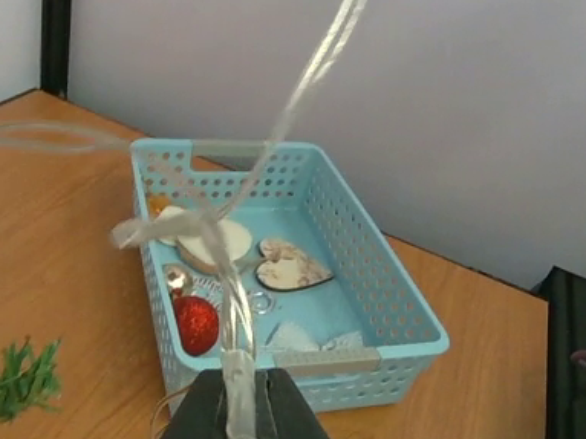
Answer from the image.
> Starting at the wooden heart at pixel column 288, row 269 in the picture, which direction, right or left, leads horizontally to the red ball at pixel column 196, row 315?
left
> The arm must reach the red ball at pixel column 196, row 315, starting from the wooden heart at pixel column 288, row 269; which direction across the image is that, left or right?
left
